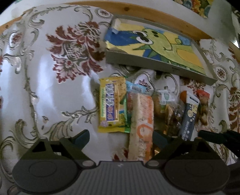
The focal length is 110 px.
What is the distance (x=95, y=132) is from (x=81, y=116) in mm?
39

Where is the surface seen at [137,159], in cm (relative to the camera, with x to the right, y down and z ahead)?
(2.6, 8.8, 16.1)

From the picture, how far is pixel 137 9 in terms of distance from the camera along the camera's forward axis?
32.6 cm

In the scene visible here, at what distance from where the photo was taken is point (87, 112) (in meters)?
0.204

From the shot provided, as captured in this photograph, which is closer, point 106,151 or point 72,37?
point 106,151

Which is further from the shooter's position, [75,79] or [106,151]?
[75,79]

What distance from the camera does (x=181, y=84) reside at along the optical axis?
27.8cm

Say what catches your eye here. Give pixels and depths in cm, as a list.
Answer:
- yellow packet (111, 105): 20.9 cm
- dark blue packet (189, 118): 21.4 cm
- orange-and-white packet (141, 120): 18.5 cm
- floral-clothed worktop (45, 90): 16.6 cm
- cartoon-painted tray (157, 63): 23.3 cm

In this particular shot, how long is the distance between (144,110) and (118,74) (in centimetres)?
12.3

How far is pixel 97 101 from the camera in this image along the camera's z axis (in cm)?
22.4

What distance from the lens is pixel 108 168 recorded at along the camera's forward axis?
5.5 cm

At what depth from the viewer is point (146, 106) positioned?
0.199m

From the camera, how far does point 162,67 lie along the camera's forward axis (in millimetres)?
245

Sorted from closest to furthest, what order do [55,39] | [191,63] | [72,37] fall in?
[55,39]
[72,37]
[191,63]

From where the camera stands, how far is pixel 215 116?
0.259 meters

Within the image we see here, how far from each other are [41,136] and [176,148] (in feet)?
0.591

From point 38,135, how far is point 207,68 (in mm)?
518

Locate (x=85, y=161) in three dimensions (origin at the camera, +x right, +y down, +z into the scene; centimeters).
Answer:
(-2.2, 3.6, 6.0)
